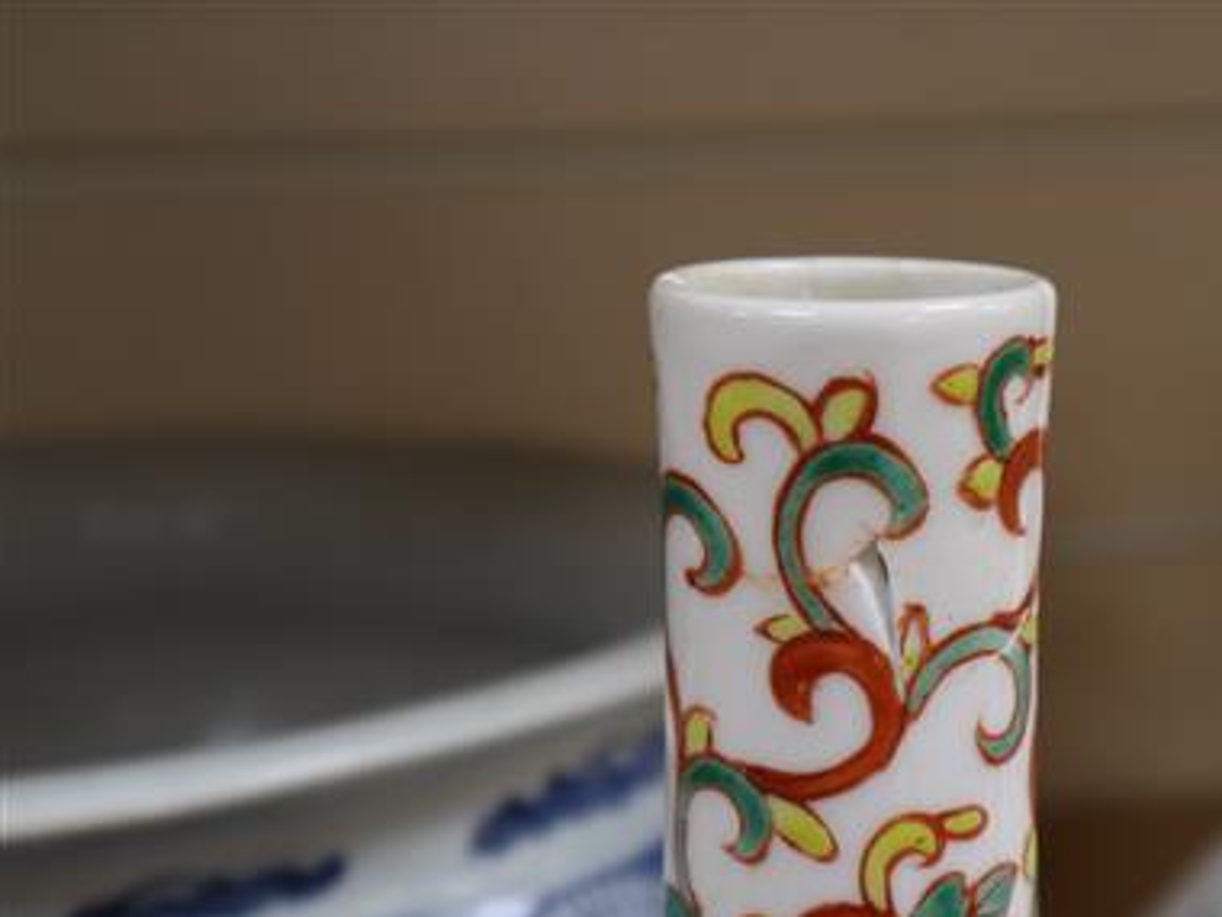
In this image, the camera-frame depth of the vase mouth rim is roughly 47 cm.
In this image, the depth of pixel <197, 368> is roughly 72 cm.
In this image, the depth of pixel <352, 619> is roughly 64 cm.
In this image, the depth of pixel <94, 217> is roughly 70 cm.
